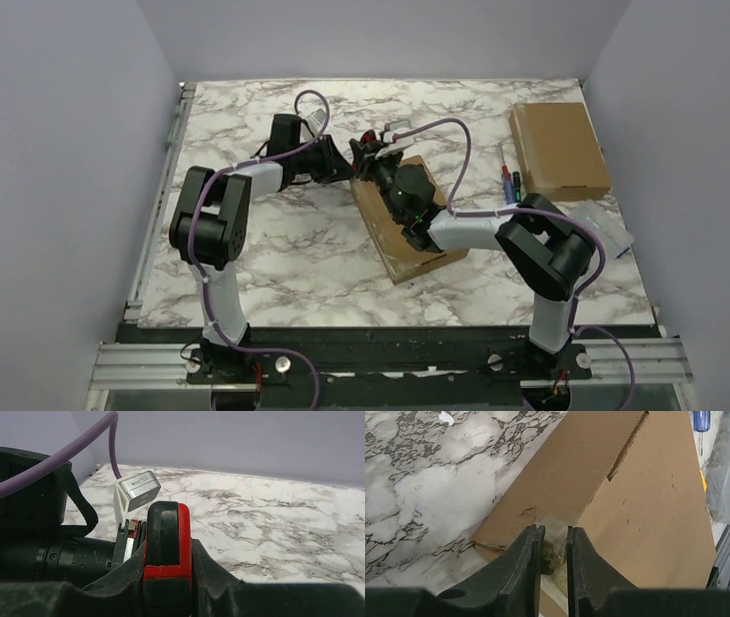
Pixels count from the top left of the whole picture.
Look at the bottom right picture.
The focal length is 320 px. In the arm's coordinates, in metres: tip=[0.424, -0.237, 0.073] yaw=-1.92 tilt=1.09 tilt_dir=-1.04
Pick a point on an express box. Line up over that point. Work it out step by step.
Express box: pixel (631, 457)
Where the gripper would land: (503, 523)
Error right in the image ≈ 0.063 m
Error up in the image ≈ 0.035 m
Image right, in the arm's axes = (cos(yaw), sin(yaw)) = (cos(-1.92), sin(-1.92)) = (-0.342, -0.940)
Image up, in the arm's axes = (-sin(yaw), cos(yaw)) = (0.940, -0.342)
Move = error right × image right + error up × image up = 0.063 × (-0.342, -0.940) + 0.035 × (0.940, -0.342) = (0.011, -0.071) m
Goal = tip + move = (0.424, -0.237) + (0.011, -0.071) = (0.435, -0.308) m
Length of the move = √(0.011² + (-0.071)²) = 0.072 m
Lined up to begin with (within 0.02 m)? 0.072 ≥ 0.02, so no
